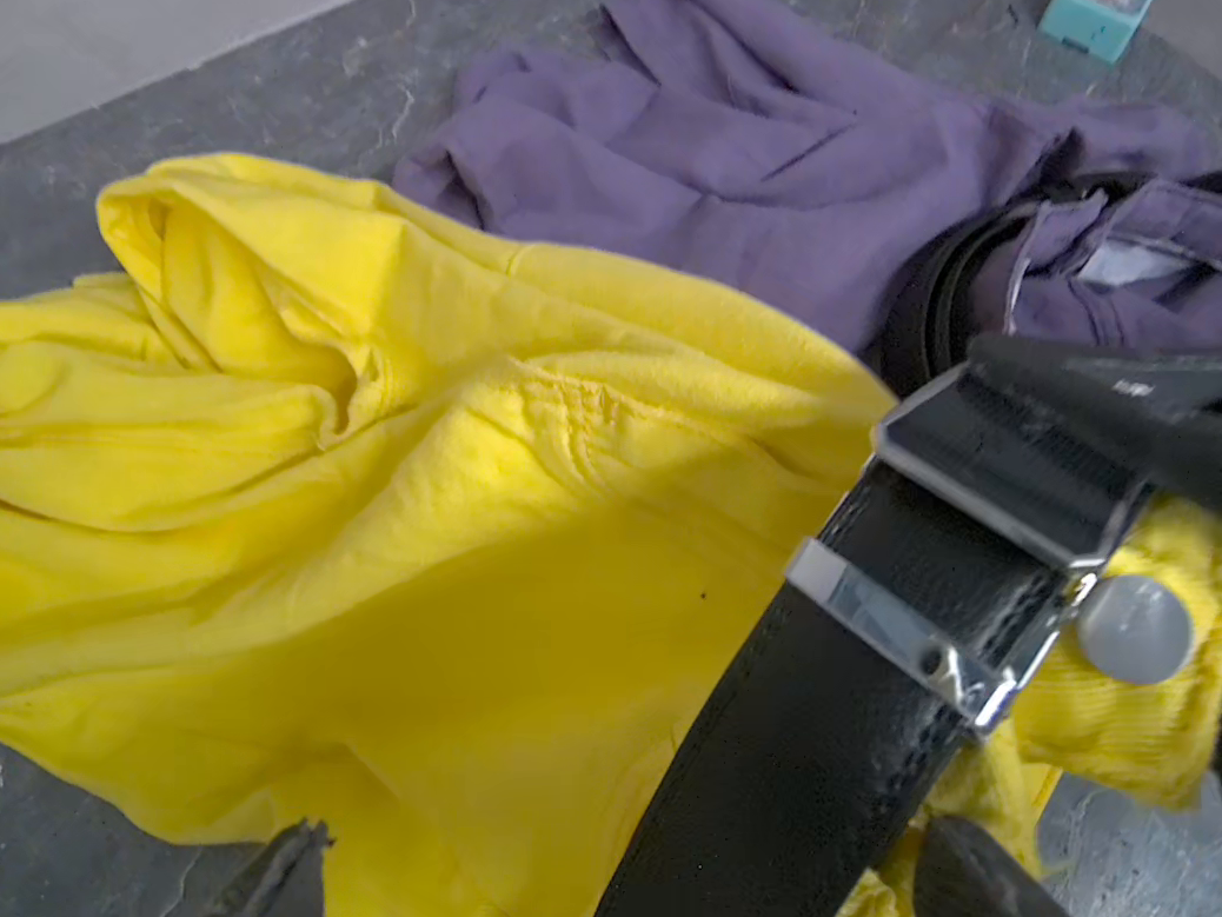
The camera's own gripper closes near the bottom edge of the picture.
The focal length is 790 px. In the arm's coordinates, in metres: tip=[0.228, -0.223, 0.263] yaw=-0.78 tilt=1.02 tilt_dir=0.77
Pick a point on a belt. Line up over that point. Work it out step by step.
Belt: pixel (769, 817)
Where the gripper would land: (615, 898)
Offset right in the image ~ 0.024 m
Offset up in the image ~ 0.010 m
Image right, in the arm's axes = (cos(yaw), sin(yaw)) = (cos(-0.78), sin(-0.78)) = (0.711, -0.703)
Image up, in the arm's axes = (-sin(yaw), cos(yaw)) = (0.703, 0.711)
Move = offset right * image right + offset up * image up = 0.024 * (0.711, -0.703) + 0.010 * (0.703, 0.711) = (0.024, -0.010) m
Goal = tip + move = (0.228, -0.223) + (0.024, -0.010) = (0.252, -0.233) m
Distance to move = sqrt(0.024**2 + (-0.010)**2) = 0.026 m
Lined up before the move (within 0.02 m)? 0.026 >= 0.02, so no
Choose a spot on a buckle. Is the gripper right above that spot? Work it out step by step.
Buckle: pixel (1001, 487)
Where the gripper would land: (615, 898)
Offset right in the image ~ 0.061 m
Offset up in the image ~ 0.053 m
Image right, in the arm's axes = (cos(yaw), sin(yaw)) = (cos(-0.78), sin(-0.78)) = (0.711, -0.703)
Image up, in the arm's axes = (-sin(yaw), cos(yaw)) = (0.703, 0.711)
Move = offset right * image right + offset up * image up = 0.061 * (0.711, -0.703) + 0.053 * (0.703, 0.711) = (0.081, -0.005) m
Goal = tip + move = (0.228, -0.223) + (0.081, -0.005) = (0.309, -0.228) m
Distance to move = sqrt(0.081**2 + (-0.005)**2) = 0.081 m
Lined up (within 0.02 m)? 0.081 >= 0.02, so no
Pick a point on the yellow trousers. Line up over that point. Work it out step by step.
Yellow trousers: pixel (292, 511)
Where the gripper would land: (615, 898)
Offset right in the image ~ -0.131 m
Offset up in the image ~ 0.137 m
Image right, in the arm's axes = (cos(yaw), sin(yaw)) = (cos(-0.78), sin(-0.78)) = (0.711, -0.703)
Image up, in the arm's axes = (-sin(yaw), cos(yaw)) = (0.703, 0.711)
Move = offset right * image right + offset up * image up = -0.131 * (0.711, -0.703) + 0.137 * (0.703, 0.711) = (0.003, 0.190) m
Goal = tip + move = (0.228, -0.223) + (0.003, 0.190) = (0.231, -0.033) m
Distance to move = sqrt(0.003**2 + 0.190**2) = 0.190 m
Lined up before the move (within 0.02 m)? 0.190 >= 0.02, so no
